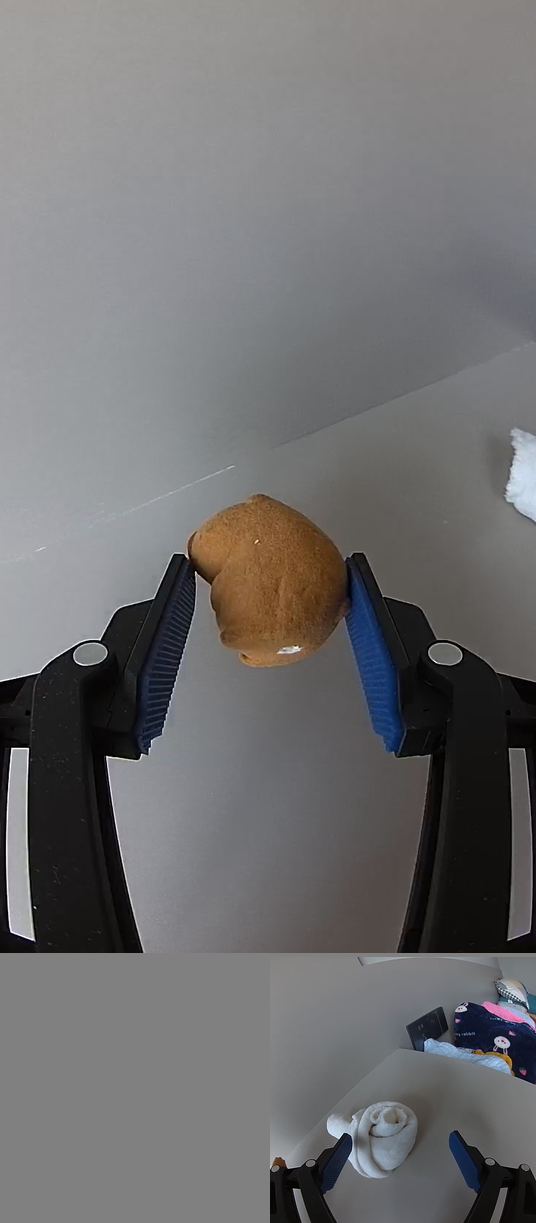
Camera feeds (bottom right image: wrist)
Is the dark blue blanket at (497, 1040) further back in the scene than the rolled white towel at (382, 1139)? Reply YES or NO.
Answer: YES
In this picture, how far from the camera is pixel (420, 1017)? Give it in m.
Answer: Roughly 0.338m.
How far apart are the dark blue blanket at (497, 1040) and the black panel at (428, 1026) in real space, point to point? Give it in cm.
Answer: roughly 19.3cm
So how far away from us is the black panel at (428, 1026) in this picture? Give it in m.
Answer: Its depth is about 0.358m.
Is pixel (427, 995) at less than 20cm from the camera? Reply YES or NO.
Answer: NO
